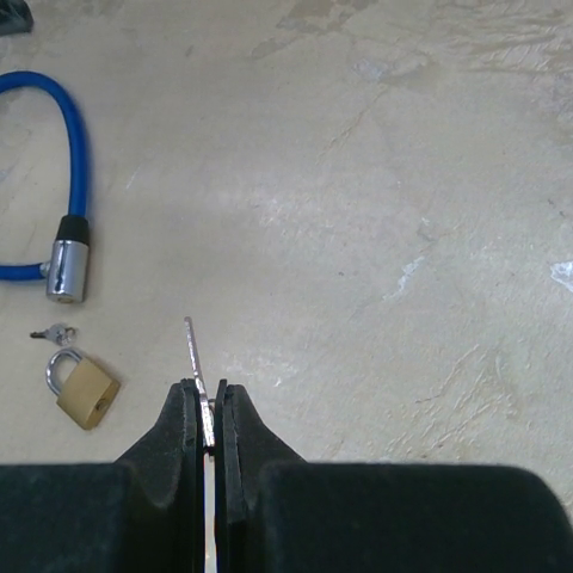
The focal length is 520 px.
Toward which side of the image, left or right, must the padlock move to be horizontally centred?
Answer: right
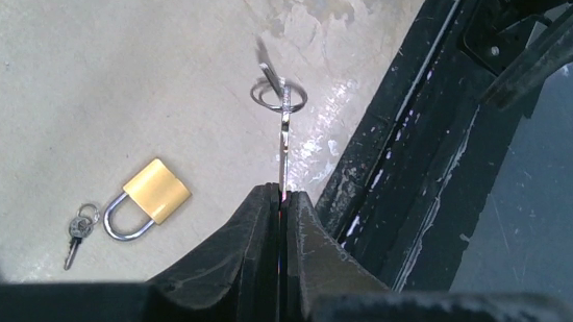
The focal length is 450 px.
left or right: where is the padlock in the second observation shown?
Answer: left
